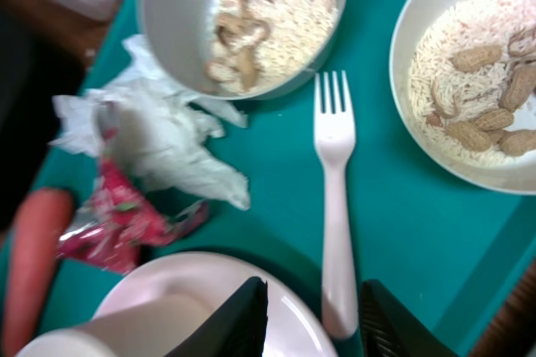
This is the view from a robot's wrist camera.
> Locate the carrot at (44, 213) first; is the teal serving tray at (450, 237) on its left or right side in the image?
Right
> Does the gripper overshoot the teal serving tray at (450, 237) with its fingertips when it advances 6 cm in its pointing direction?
No
